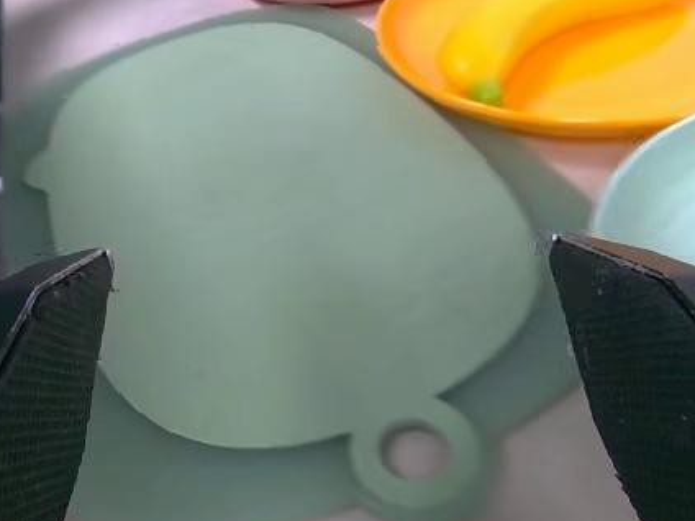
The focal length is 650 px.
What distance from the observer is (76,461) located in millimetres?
80

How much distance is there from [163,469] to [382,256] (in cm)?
10.2

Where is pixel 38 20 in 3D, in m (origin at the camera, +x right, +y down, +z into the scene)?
(-0.226, -0.177, 0.444)

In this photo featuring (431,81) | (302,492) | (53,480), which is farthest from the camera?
(431,81)

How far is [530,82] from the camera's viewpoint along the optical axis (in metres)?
0.293

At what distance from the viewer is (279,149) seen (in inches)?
11.20

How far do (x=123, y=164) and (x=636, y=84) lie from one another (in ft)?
0.744

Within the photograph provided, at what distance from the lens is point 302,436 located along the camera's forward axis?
0.607 feet

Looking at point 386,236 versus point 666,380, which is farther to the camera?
point 386,236

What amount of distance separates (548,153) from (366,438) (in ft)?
0.455

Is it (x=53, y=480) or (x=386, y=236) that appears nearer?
(x=53, y=480)

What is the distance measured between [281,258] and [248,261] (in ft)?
0.040

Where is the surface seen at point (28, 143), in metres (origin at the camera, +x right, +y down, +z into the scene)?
(-0.167, -0.061, 0.320)

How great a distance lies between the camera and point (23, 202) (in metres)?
0.282

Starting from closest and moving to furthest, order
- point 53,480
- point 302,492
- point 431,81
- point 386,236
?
point 53,480, point 302,492, point 386,236, point 431,81

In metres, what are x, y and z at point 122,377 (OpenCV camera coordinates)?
(-0.074, 0.038, 0.206)

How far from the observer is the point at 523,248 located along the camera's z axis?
226 mm

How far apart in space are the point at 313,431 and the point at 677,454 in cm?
12.2

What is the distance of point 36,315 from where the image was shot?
0.228 feet

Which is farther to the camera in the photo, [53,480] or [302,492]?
[302,492]

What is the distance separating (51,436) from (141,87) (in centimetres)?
30.1

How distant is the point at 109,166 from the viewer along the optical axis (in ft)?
0.958

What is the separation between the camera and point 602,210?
0.679 ft
